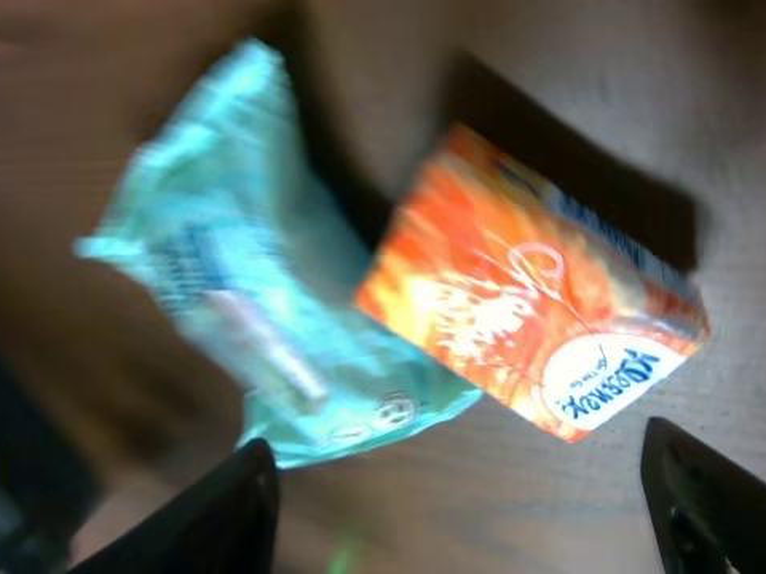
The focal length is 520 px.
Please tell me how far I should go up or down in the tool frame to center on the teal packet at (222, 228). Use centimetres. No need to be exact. Shift 3 centimetres up.
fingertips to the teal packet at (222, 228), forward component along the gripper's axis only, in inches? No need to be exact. Approximately 2 inches.
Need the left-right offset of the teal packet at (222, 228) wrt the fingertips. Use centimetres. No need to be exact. Should be 5 centimetres to the left.
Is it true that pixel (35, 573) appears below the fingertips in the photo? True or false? True.
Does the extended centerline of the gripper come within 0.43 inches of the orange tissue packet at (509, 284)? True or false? False.
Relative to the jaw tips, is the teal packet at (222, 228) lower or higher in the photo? The teal packet at (222, 228) is higher in the photo.
